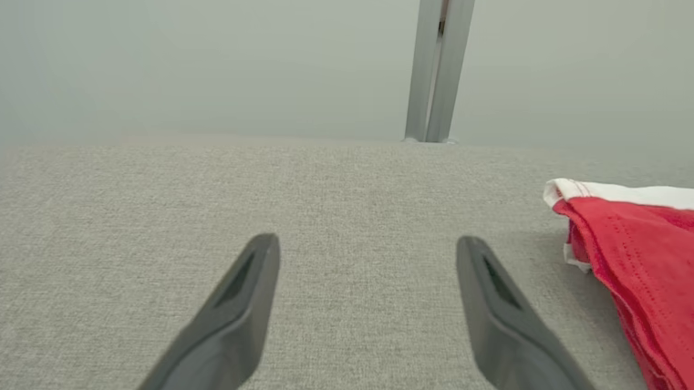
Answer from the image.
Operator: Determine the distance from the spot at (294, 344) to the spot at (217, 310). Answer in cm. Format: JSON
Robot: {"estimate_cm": 14.6}
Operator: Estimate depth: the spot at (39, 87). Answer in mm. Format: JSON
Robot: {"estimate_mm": 724}
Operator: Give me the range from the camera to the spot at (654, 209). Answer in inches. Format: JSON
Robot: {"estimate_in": 9.9}
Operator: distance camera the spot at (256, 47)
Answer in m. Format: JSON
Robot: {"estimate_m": 0.698}
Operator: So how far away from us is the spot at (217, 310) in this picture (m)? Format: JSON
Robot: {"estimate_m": 0.081}
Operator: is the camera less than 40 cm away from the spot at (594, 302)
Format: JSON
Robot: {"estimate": true}
